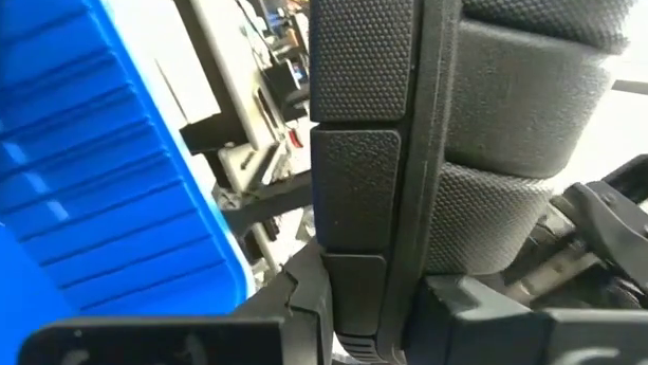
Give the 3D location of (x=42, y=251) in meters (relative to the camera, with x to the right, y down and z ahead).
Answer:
(-0.286, 0.070, 0.349)

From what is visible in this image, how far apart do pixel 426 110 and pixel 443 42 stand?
0.040ft

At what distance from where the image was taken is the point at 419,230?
0.240ft

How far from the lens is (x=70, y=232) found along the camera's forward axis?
0.343 meters

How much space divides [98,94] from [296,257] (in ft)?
0.987

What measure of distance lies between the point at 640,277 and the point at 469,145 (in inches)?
7.05

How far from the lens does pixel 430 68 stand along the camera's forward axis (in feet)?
0.203

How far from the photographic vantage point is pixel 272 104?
963 millimetres

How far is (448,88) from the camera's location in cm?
6.3

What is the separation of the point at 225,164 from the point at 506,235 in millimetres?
758

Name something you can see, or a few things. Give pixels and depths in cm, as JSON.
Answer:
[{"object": "slides", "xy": [412, 149], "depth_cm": 6.7}]

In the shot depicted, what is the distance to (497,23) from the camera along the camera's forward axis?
60mm

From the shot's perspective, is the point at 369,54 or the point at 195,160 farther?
the point at 195,160

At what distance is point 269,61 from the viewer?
1.082 metres

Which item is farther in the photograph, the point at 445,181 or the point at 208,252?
the point at 208,252

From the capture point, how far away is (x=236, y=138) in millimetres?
782

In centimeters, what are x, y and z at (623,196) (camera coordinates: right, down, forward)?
(16.8, 0.8, 18.7)

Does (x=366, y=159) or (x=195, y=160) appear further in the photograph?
(x=195, y=160)
